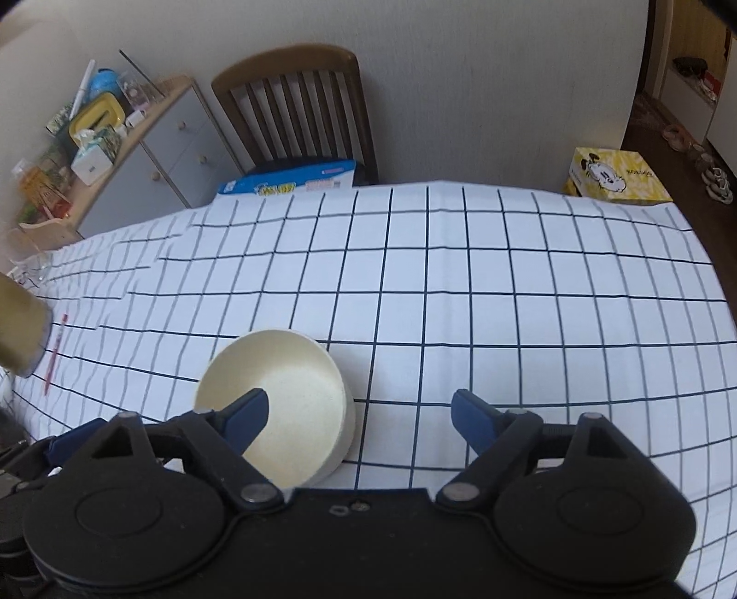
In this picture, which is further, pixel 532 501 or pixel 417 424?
pixel 417 424

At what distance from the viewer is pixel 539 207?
0.30 m

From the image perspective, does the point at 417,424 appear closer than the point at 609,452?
No

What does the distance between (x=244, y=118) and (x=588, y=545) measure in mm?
1099

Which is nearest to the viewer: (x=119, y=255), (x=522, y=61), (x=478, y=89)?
(x=119, y=255)

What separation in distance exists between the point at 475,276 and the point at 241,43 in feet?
2.92

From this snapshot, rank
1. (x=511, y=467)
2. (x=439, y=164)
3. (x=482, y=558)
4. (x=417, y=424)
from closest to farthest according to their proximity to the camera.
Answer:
(x=482, y=558), (x=511, y=467), (x=417, y=424), (x=439, y=164)

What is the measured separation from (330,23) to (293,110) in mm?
281

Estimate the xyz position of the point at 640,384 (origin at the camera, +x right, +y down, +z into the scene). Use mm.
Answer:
(224, 56, 204)

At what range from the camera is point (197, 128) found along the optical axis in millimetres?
816

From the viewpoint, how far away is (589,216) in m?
0.28

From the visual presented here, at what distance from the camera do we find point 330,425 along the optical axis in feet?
0.81

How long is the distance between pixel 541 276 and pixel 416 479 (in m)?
0.20

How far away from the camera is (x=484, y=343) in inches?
9.94

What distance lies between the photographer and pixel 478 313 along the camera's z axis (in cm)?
26.6

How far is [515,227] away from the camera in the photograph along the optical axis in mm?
296

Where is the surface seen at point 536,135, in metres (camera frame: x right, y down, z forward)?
(0.518, -0.528, 0.819)

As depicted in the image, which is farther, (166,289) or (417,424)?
(166,289)

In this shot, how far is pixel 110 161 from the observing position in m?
0.55

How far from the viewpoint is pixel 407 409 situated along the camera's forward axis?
241mm

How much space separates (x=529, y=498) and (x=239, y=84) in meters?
1.03

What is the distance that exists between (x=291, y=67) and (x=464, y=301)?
2.571ft

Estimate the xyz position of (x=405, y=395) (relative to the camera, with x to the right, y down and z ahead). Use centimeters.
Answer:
(3.2, 5.9, 24.7)
